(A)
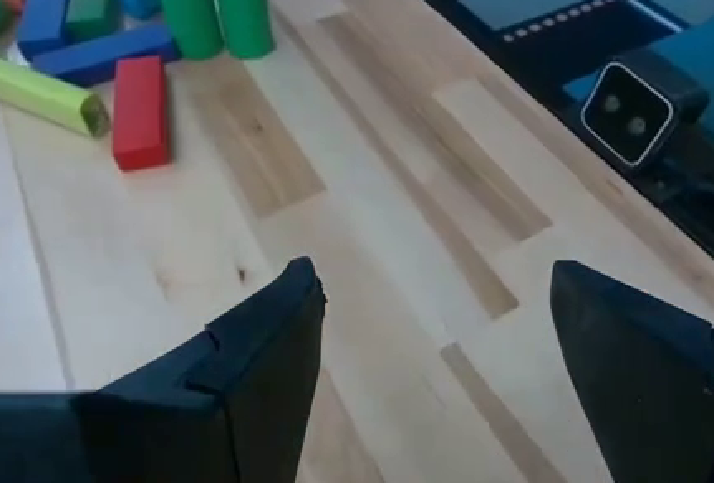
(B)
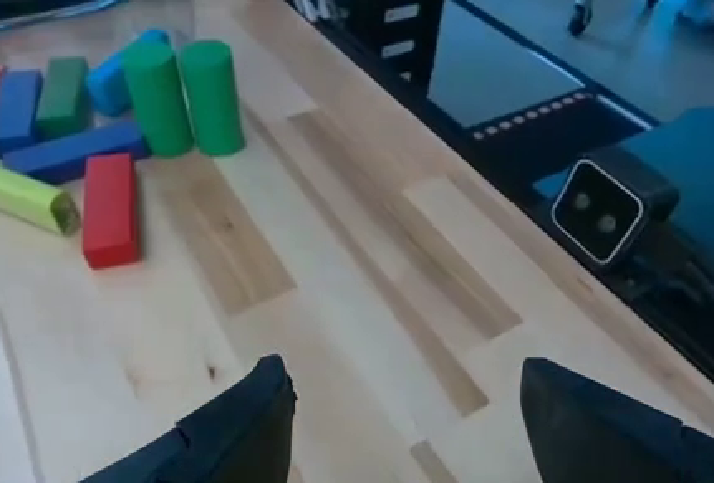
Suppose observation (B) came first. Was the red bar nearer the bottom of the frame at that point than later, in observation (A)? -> Yes.
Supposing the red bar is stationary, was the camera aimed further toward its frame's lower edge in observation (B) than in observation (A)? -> No.
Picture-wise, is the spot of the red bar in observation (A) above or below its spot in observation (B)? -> Above.
